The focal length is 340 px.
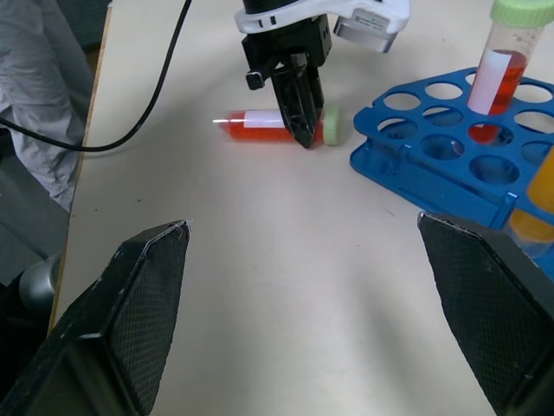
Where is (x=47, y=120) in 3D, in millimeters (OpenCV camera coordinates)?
(-643, -250, 977)

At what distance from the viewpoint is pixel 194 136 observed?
332 millimetres

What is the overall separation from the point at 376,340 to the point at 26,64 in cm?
107.2

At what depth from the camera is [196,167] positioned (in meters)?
0.303

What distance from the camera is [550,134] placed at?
0.232 m

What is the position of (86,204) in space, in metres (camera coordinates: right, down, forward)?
(-0.158, -0.003, 0.292)

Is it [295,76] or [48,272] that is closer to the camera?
[295,76]

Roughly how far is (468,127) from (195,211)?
21.4 cm

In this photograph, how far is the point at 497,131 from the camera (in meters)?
0.247

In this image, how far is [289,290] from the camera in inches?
8.59

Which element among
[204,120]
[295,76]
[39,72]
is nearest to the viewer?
[295,76]

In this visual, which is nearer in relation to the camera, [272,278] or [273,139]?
[272,278]

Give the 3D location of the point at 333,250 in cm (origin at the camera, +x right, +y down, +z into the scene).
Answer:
(4.3, 2.9, 23.5)

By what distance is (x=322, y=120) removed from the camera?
29.4cm

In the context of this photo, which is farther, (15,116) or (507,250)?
(15,116)

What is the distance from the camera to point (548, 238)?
0.679ft

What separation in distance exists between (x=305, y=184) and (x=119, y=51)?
1.261 feet

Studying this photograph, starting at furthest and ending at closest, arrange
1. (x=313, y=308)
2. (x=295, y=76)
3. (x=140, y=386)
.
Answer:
(x=295, y=76) → (x=313, y=308) → (x=140, y=386)

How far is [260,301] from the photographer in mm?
215

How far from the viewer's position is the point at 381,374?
0.582 feet

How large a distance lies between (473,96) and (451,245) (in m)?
0.221

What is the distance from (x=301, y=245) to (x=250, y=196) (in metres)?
0.062

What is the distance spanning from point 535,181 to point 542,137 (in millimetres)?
56
